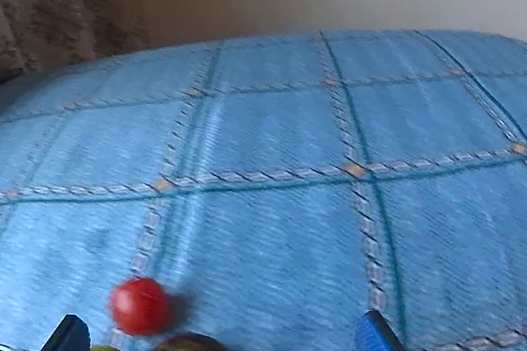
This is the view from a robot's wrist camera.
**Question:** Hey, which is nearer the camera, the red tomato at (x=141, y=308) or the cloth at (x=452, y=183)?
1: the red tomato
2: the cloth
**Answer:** 1

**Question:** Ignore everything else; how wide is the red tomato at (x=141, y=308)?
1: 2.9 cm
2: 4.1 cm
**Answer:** 1

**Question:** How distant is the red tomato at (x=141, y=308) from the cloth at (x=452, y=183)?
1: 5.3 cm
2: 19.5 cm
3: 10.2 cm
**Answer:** 2

